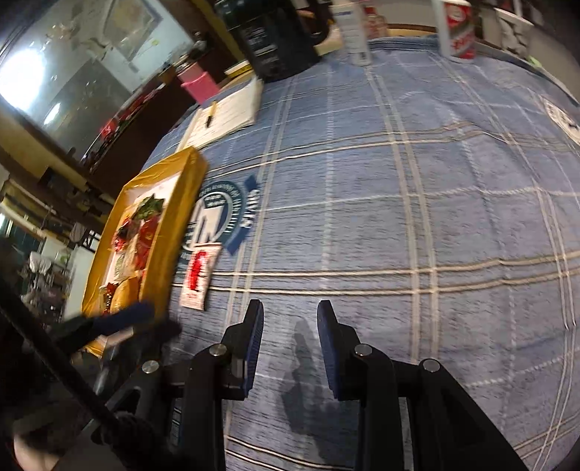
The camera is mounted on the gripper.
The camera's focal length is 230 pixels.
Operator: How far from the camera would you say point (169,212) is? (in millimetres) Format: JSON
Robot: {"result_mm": 247}
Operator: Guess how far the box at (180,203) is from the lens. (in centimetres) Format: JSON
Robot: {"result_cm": 26.4}
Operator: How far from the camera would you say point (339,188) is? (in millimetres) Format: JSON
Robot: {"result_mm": 209}
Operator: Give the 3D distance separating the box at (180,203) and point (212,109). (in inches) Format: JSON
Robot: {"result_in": 11.9}
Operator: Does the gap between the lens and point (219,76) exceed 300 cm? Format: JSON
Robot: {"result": false}
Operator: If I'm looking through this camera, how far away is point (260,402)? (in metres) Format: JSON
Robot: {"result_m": 0.144}
